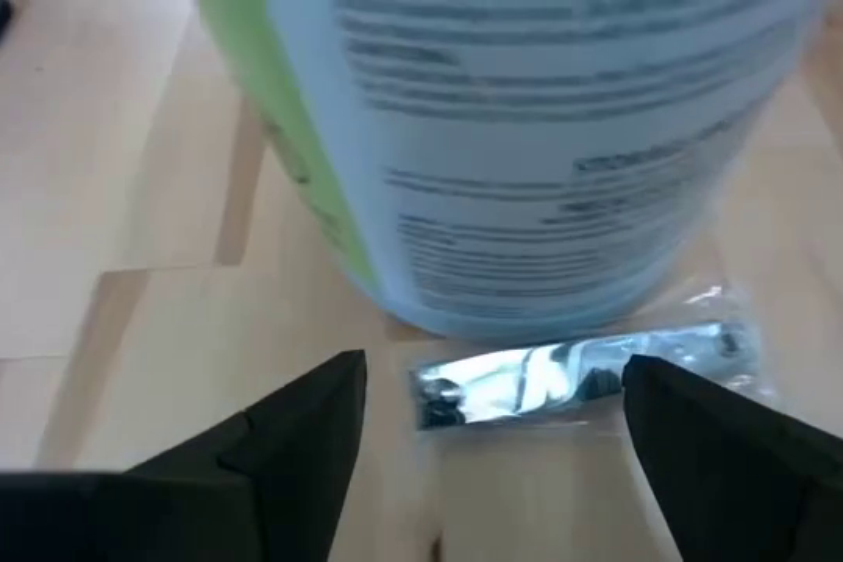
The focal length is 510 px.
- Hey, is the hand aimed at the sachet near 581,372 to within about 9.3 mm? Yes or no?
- No
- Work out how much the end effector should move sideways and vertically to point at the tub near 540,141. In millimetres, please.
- Right by 2 mm; up by 50 mm
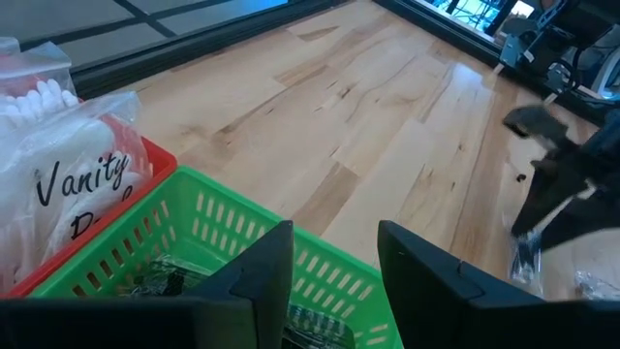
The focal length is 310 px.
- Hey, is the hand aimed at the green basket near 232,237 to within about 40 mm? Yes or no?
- No
